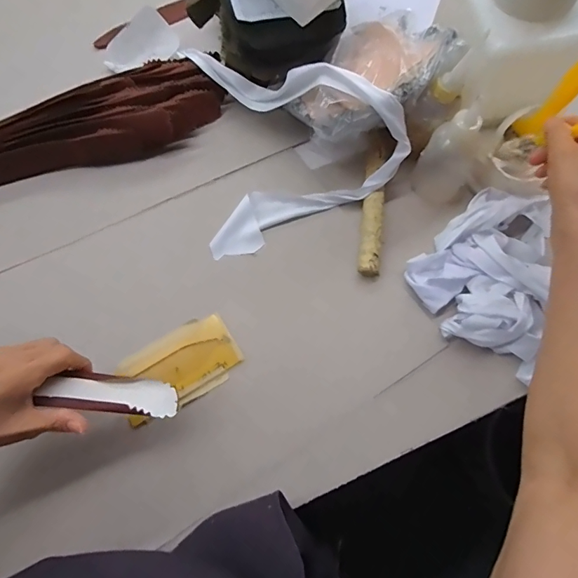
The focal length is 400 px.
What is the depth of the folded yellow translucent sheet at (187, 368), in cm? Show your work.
Edges: (117, 374), (216, 314)
Physical size ≈ 13.4 cm
Apparent size = √((216 - 117)² + (374 - 314)²) = 116 px
Depth = focal length × physical size / apparent size = 400 × 13.4 / 116 = 46.2 cm
